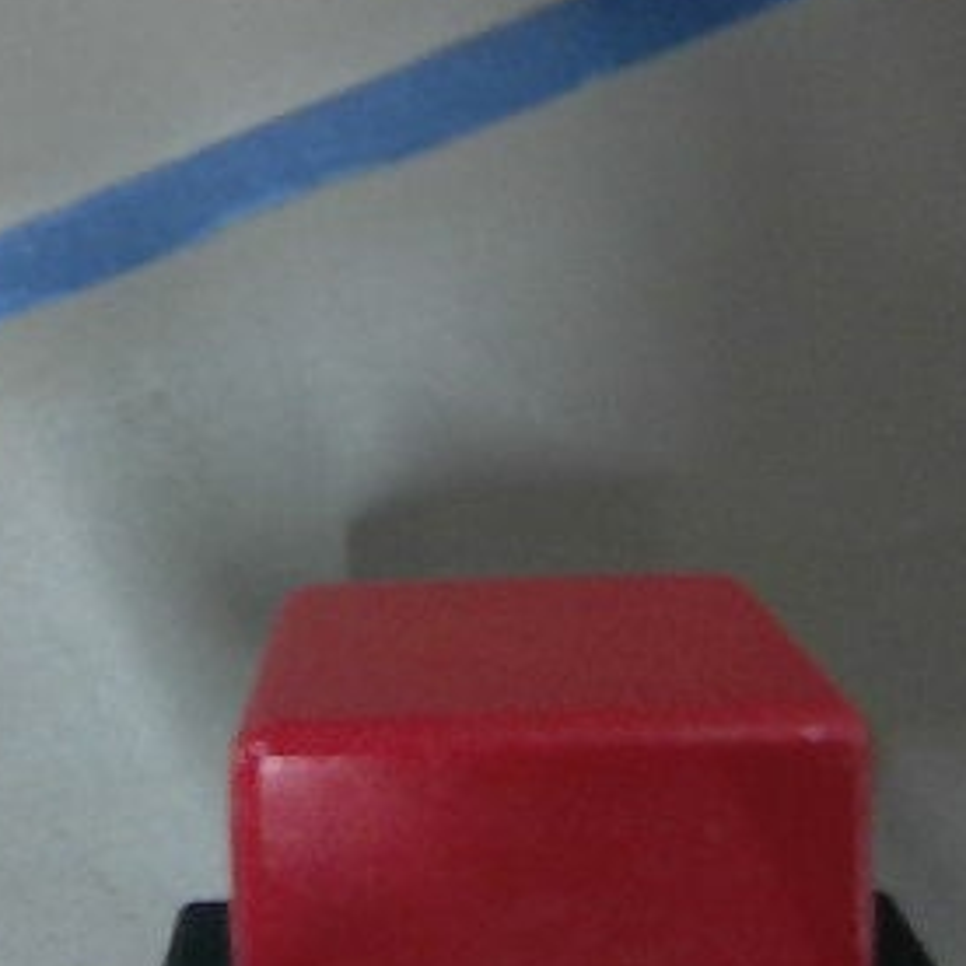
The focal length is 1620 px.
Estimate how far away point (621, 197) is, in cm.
18.7
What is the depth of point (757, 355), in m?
0.19
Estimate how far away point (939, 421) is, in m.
0.19
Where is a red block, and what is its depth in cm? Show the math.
Position in the image: (554, 817)
Opposite edges: (236, 906), (869, 906)
Size in pixels = 869 - 236 = 633 px
Physical size: about 4.9 cm
Distance from the camera = focal length * physical size / size in pixels = 1620 * 4.9 / 633 = 12.5 cm
